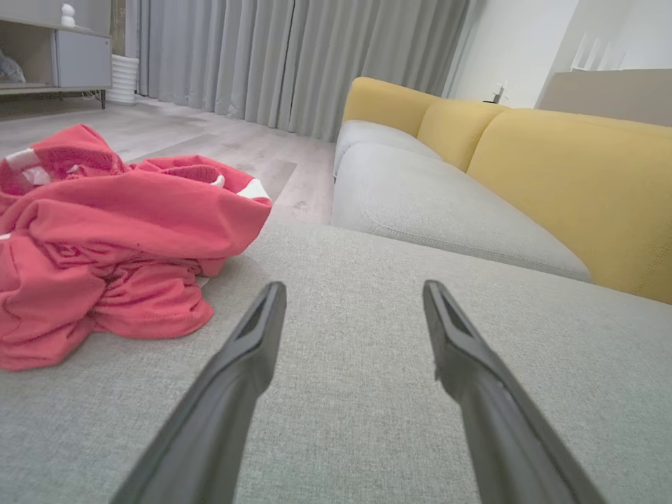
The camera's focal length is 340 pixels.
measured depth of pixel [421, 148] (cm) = 189.7
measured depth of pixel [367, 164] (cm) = 112.8
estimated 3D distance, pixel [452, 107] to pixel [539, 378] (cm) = 216.9
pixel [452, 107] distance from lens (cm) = 210.8
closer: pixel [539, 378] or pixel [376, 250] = pixel [539, 378]
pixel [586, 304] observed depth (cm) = 41.7
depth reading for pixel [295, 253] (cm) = 37.9
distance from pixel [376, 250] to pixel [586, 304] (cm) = 28.2
